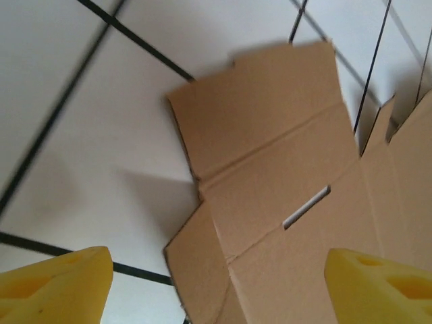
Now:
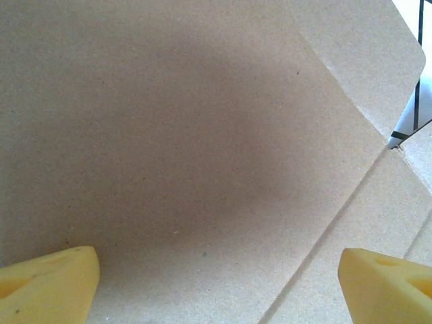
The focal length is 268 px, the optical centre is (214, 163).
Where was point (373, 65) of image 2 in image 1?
[355, 30]
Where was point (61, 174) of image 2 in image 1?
out of view
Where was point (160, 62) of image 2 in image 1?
out of view
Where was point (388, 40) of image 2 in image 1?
[365, 21]
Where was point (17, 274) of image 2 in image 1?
on the gripper
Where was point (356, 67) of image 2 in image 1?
[346, 24]
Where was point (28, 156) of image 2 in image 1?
out of view
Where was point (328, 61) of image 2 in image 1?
[332, 10]
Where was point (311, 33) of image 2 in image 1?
out of view
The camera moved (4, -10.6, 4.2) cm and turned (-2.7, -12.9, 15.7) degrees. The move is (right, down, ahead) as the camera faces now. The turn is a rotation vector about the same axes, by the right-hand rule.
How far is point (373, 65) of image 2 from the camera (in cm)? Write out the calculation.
In image 1: (355, 30)
Lens distortion: small
Without the rotation = (355, 30) rotated by (2.7, 12.9, -15.7) degrees = (395, -56)
Shift in y = -56 − 65 = -121 px
Pixels from centre = -56 − 163 = -219 px
Depth = (focal length × move down − pixels from centre × move ahead) / shift = (268 × (-10.6) − (-219) × 4.2) / (-121) = (-2840.8 − (-919.8)) / (-121) = -1921 / (-121) = 15.9 cm
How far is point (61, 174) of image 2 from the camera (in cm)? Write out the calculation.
In image 1: out of view, so can't triangulate
Depth by eye ≈ 9.6 cm
